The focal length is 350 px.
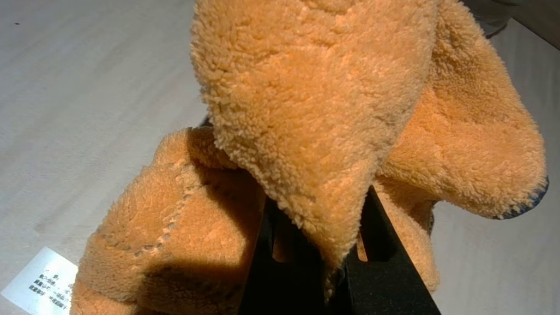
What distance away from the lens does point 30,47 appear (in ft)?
0.561

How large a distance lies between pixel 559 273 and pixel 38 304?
9.52 inches

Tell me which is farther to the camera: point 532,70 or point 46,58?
point 532,70

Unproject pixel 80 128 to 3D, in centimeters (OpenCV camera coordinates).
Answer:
(-8.9, -1.3, 15.8)

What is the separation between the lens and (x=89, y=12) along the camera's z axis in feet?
0.615

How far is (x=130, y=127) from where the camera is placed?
164mm

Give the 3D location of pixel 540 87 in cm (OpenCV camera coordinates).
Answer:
(18.5, -5.0, 24.3)

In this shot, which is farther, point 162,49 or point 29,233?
point 162,49

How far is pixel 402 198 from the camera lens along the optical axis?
0.386 feet

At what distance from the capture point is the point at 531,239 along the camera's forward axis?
0.604ft

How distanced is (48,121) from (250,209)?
0.106 m

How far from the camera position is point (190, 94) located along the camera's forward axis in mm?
179

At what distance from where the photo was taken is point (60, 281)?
131mm

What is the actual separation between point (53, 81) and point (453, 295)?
0.697 feet

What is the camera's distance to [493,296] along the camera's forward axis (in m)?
0.165

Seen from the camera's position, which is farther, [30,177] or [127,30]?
[127,30]

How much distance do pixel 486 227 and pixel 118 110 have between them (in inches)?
7.69

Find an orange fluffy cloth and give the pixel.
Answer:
(321, 96)
